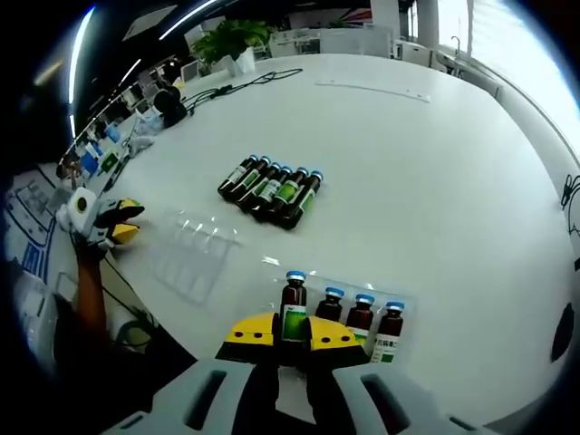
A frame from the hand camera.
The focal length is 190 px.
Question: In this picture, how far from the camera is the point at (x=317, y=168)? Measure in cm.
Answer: 23.0

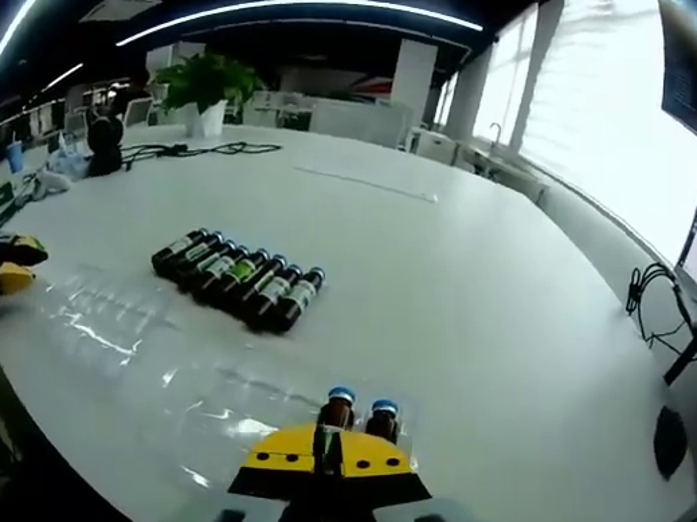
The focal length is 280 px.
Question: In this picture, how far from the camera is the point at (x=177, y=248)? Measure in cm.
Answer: 22.9

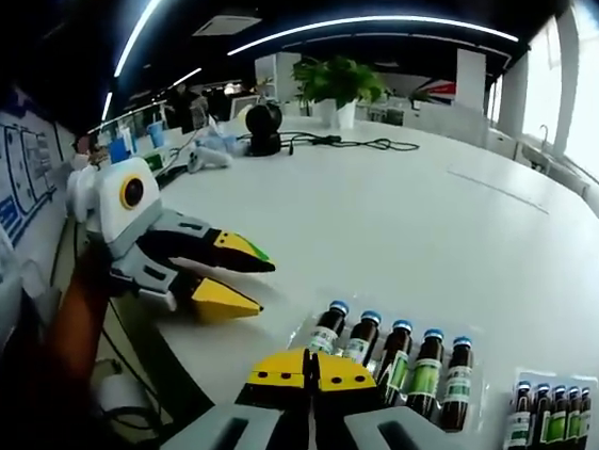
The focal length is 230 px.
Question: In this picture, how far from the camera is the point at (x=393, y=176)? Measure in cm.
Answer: 40.5

